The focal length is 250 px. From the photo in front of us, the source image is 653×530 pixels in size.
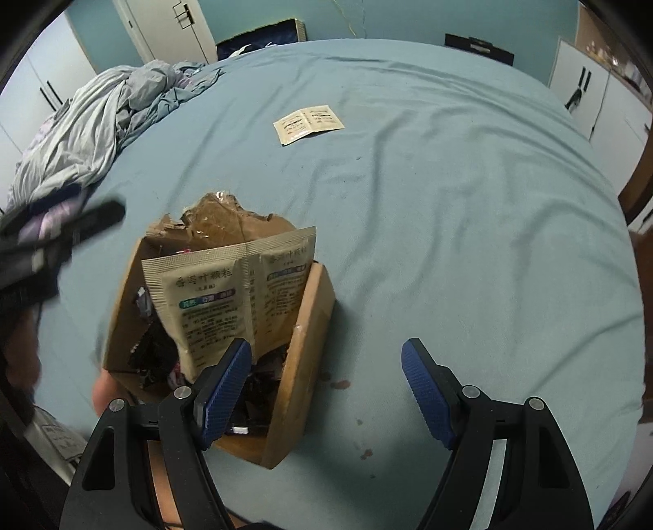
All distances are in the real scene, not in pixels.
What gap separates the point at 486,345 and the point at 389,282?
4.09 inches

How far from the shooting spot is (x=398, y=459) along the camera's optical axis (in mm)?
156

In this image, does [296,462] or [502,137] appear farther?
[502,137]

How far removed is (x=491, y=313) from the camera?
0.184m

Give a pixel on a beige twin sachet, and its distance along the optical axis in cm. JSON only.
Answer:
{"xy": [232, 294], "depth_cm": 11.4}

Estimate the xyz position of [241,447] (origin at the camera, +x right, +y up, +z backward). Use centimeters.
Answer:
(-5.4, -10.9, -12.6)

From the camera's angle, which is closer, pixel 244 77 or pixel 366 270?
pixel 366 270

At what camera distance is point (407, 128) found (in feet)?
0.955

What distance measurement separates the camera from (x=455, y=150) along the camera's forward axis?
264 mm

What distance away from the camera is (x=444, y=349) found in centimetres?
18.2

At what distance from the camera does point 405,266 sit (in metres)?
0.216

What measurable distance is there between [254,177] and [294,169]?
0.053 metres

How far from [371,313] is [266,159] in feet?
0.790

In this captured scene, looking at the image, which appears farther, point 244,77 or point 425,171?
point 244,77

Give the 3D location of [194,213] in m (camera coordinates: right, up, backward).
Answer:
(-0.090, 0.044, -0.153)

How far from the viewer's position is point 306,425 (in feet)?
0.591

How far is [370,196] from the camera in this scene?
252mm

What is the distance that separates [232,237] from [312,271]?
6.0cm

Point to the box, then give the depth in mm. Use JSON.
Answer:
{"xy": [304, 367], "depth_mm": 142}
